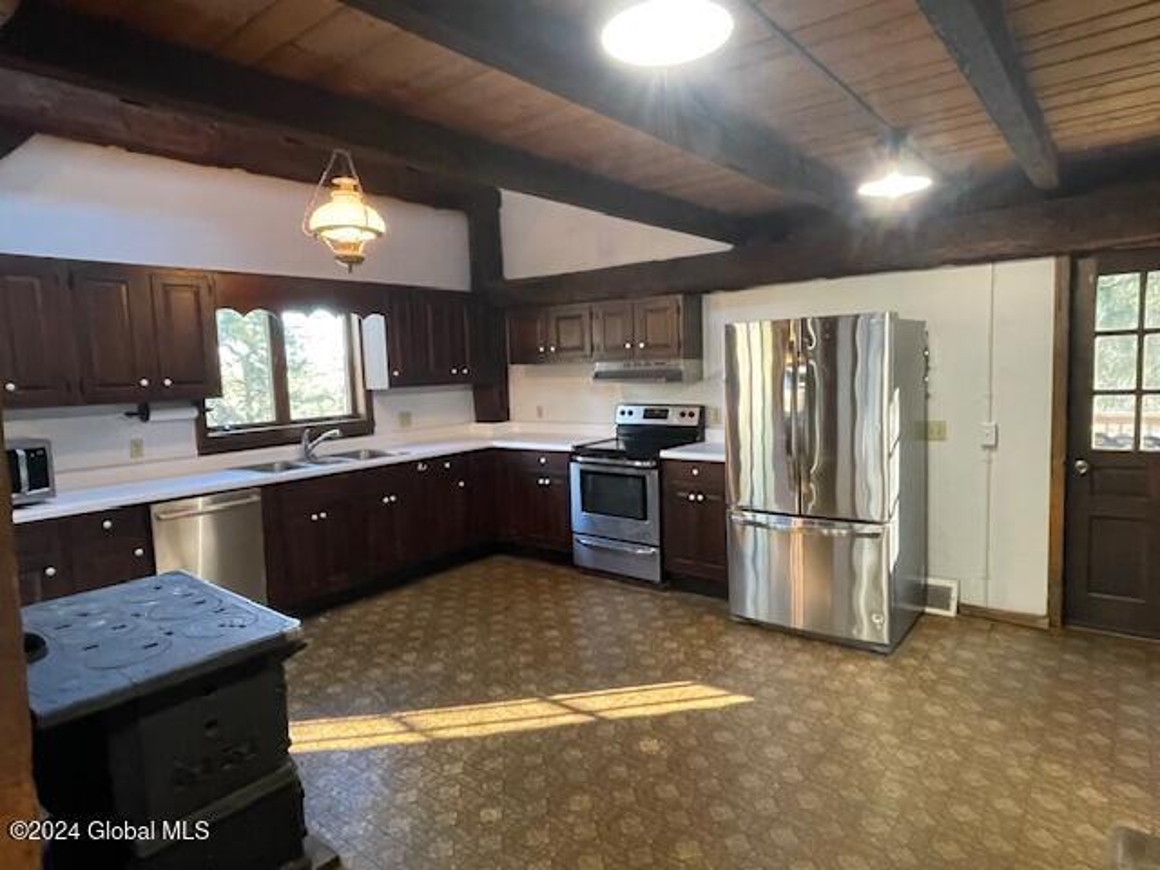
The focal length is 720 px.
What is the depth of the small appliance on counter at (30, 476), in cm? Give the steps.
Endpoints: (30, 437), (30, 504)
Real size: about 31.9 cm
Size in pixels = 504 - 437 = 67 px
Distance from the camera = focal length * real size / size in pixels = 720 * 31.9 / 67 = 342.8 cm
